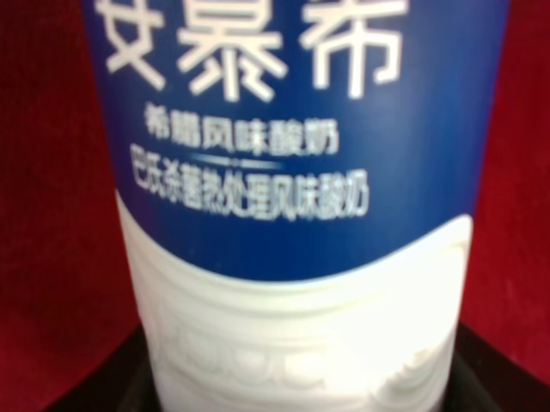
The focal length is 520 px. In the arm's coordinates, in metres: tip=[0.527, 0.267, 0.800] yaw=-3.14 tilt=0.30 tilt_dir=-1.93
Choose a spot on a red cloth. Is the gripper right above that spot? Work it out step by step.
Red cloth: pixel (67, 309)
Spot straight below the gripper: (269, 268)
Error right in the picture ~ -0.066 m
Error up in the picture ~ -0.010 m
Picture right, in the arm's axes = (cos(yaw), sin(yaw)) = (cos(-3.14), sin(-3.14)) = (-1.000, -0.002)
Picture up, in the arm's axes = (-sin(yaw), cos(yaw)) = (0.002, -1.000)
Move = error right * picture right + error up * picture up = -0.066 * (-1.000, -0.002) + (-0.010) * (0.002, -1.000) = (0.066, 0.010) m
New position = tip + move = (0.527, 0.267) + (0.066, 0.010) = (0.593, 0.277) m
Distance to move = sqrt(0.066**2 + 0.010**2) = 0.067 m
Lined up (within 0.02 m)? 0.067 >= 0.02, so no
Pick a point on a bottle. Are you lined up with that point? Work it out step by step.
Bottle: pixel (296, 141)
Spot straight below the gripper: (269, 268)
Error right in the picture ~ -0.007 m (as if seen from straight overhead; perspective puts the point's pixel right of the landing spot)
Error up in the picture ~ 0.043 m
Picture right, in the arm's axes = (cos(yaw), sin(yaw)) = (cos(-3.14), sin(-3.14)) = (-1.000, -0.002)
Picture up, in the arm's axes = (-sin(yaw), cos(yaw)) = (0.002, -1.000)
Move = error right * picture right + error up * picture up = -0.007 * (-1.000, -0.002) + 0.043 * (0.002, -1.000) = (0.007, -0.043) m
New position = tip + move = (0.527, 0.267) + (0.007, -0.043) = (0.534, 0.224) m
Distance to move = sqrt(0.007**2 + (-0.043)**2) = 0.044 m
Lined up (within 0.02 m)? 0.044 >= 0.02, so no
